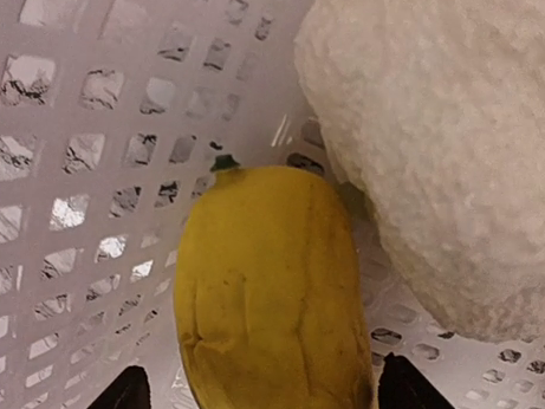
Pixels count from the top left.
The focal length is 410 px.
Query: What's the z-distance of the white basket at x=65, y=136 from the camera? Report lengths in millimetres. Format: JSON
Result: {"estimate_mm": 51}
Query: Check: the surface at x=169, y=140 nearer than 50 millimeters to camera? Format: JSON
Result: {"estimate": false}
Query: Which is nearer to the camera, would you say: the surface at x=131, y=337 or the white cauliflower at x=479, y=101? Format: JSON
Result: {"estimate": "white cauliflower at x=479, y=101"}
Query: The surface at x=539, y=403 or the surface at x=228, y=318, farther from camera? Format: JSON
Result: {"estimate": "surface at x=539, y=403"}
Query: how far is the surface at x=169, y=140 from the white basket at x=65, y=136 in real life
Report lengths in millimetres. Format: JSON
Result: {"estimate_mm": 26}
Query: how far away is the surface at x=247, y=315 from the camera in this shot
Report lengths in millimetres. Format: JSON
Result: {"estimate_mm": 76}
Query: How far from the camera would you say the surface at x=258, y=285 is? Report lengths in millimetres. Format: JSON
Result: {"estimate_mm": 76}
